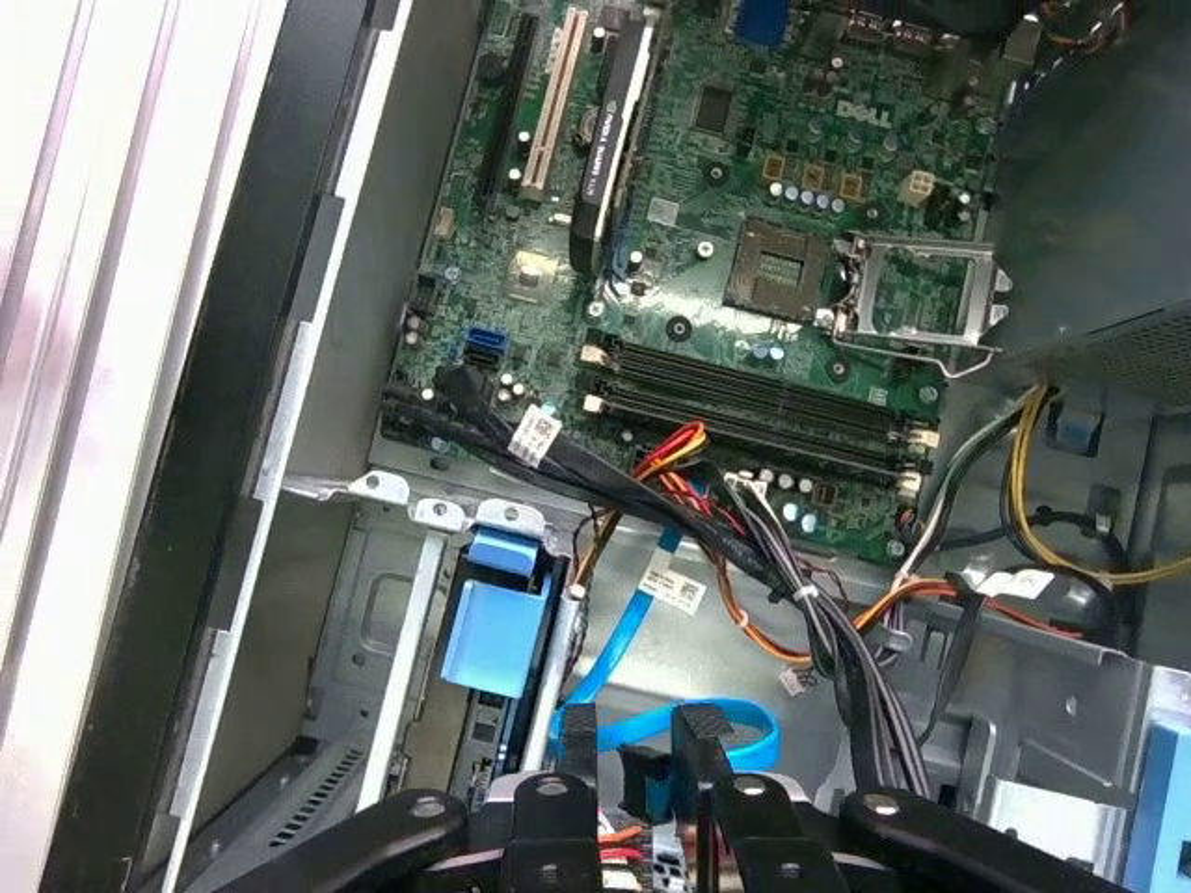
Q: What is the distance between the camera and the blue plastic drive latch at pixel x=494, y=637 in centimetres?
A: 18.7
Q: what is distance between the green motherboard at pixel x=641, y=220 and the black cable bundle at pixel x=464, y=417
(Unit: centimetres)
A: 13.2
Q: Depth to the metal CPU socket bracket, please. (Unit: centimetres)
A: 31.8
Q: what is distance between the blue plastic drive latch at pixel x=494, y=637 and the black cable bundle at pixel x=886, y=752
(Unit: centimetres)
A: 13.4
